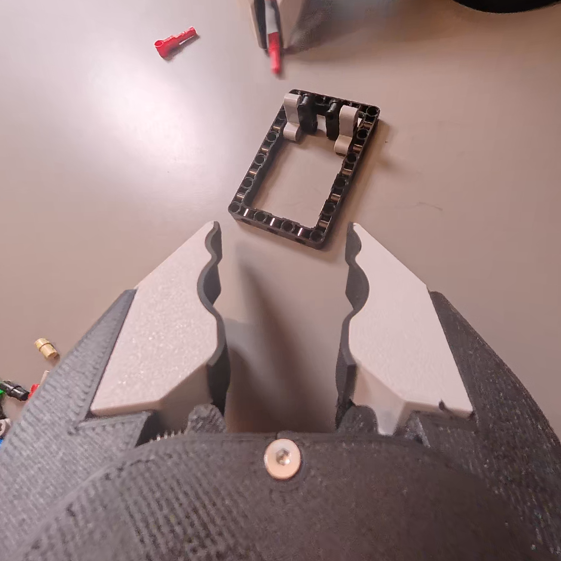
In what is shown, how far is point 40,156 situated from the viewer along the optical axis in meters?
0.205

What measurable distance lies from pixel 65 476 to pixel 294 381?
9.9 centimetres

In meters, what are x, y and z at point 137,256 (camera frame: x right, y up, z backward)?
(-0.082, 0.015, -0.174)

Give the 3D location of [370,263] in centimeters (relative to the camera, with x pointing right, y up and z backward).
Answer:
(3.1, 0.7, -10.3)

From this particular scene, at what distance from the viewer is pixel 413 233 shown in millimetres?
148

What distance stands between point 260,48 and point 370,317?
209 mm

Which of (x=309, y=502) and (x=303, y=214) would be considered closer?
(x=309, y=502)

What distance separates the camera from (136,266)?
0.172 meters

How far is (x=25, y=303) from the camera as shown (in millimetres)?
179

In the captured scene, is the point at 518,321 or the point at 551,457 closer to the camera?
the point at 551,457

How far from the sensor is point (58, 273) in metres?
0.180

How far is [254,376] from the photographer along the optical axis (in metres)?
0.147

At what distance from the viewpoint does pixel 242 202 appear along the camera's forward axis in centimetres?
16.1

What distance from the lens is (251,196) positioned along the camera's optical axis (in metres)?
0.166

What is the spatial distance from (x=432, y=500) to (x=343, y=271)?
0.359 feet

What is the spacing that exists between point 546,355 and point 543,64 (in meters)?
0.158

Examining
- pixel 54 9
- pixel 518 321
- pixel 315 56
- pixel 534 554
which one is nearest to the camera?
pixel 534 554

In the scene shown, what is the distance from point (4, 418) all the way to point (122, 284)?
8.7 centimetres

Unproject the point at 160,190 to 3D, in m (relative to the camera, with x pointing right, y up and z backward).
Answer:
(-0.074, 0.057, -0.182)

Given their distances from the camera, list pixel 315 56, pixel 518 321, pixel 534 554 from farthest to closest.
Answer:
pixel 315 56 > pixel 518 321 > pixel 534 554

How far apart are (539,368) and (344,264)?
0.090 metres

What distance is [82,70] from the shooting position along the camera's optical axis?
0.722ft

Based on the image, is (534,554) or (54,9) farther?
(54,9)
